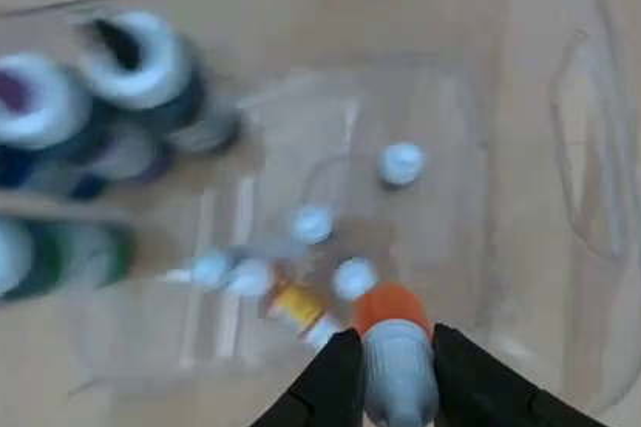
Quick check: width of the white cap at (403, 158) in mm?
19 millimeters
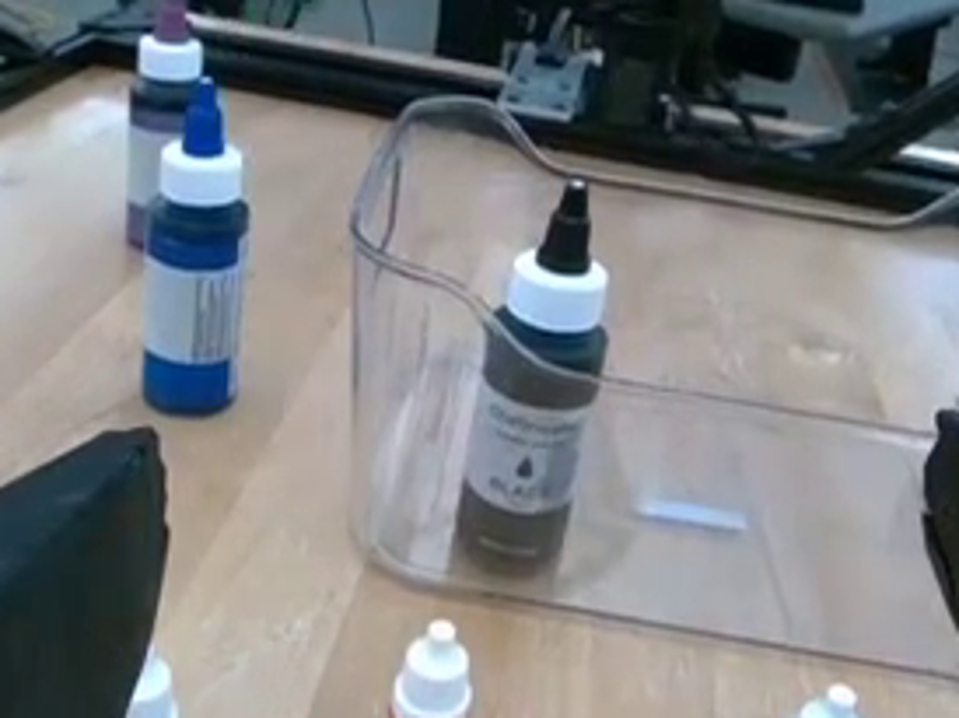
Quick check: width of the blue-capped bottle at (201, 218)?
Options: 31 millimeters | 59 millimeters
31 millimeters
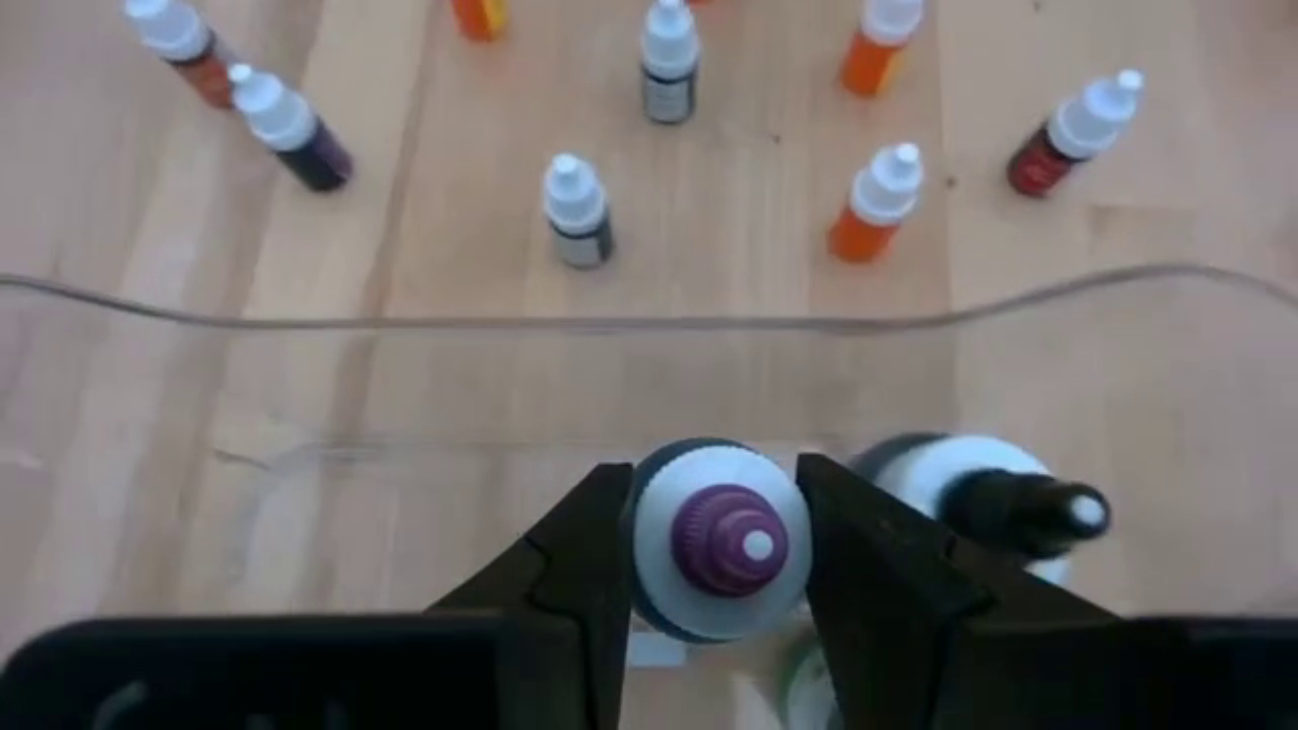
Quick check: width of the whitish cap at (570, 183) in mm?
17 millimeters
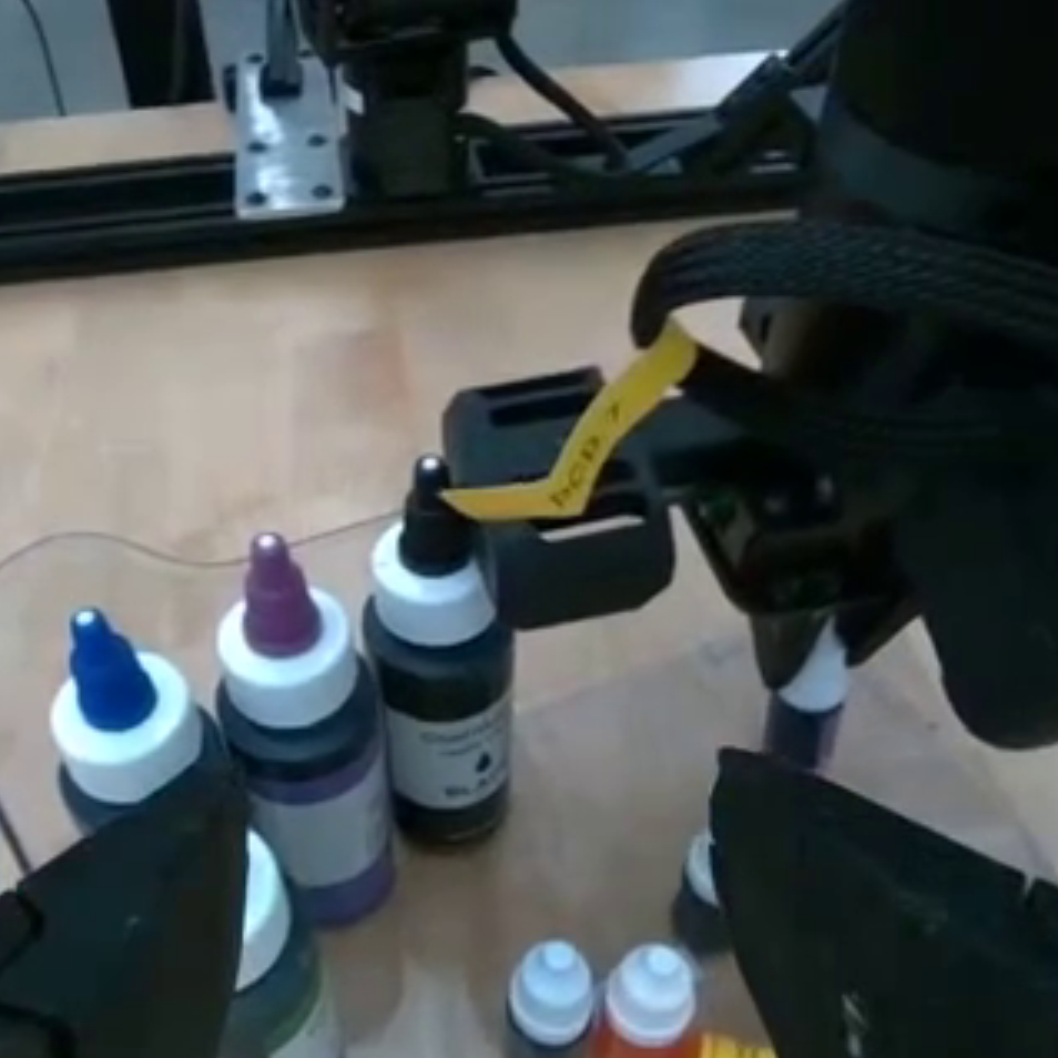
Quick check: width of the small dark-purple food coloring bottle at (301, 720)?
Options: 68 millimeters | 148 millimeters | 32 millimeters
32 millimeters
